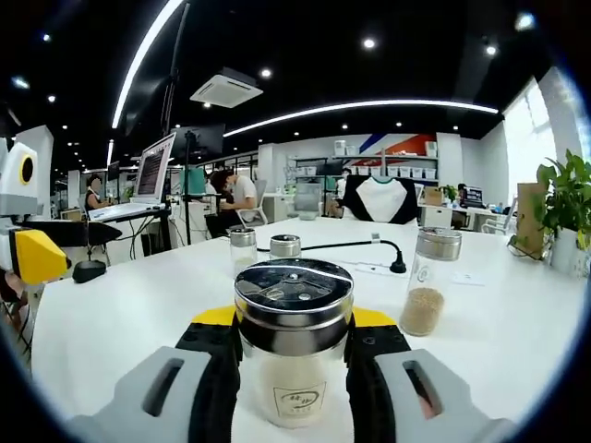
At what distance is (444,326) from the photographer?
0.16m

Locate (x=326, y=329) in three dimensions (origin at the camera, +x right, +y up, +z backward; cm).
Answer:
(1.4, -4.5, -7.2)

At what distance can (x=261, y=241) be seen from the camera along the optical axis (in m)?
0.58

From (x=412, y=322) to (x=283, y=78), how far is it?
3490 mm

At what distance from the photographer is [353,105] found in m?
2.93

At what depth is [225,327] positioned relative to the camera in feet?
0.25

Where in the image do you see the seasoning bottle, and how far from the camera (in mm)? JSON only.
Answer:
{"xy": [294, 341], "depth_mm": 71}

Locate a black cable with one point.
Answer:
(398, 265)

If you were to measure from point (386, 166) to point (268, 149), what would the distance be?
3.48 metres

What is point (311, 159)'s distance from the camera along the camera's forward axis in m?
5.42

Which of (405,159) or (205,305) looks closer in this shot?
(205,305)

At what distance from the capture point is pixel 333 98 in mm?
3316

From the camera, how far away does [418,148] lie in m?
3.89

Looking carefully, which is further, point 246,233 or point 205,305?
point 246,233

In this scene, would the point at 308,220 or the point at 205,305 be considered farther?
the point at 308,220

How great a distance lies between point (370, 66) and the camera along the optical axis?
2.08 m

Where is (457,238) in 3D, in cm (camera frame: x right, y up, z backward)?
(16.3, -1.7, -14.3)

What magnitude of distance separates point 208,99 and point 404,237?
333.2cm

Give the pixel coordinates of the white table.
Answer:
(517, 341)

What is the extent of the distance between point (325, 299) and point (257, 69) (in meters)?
3.21
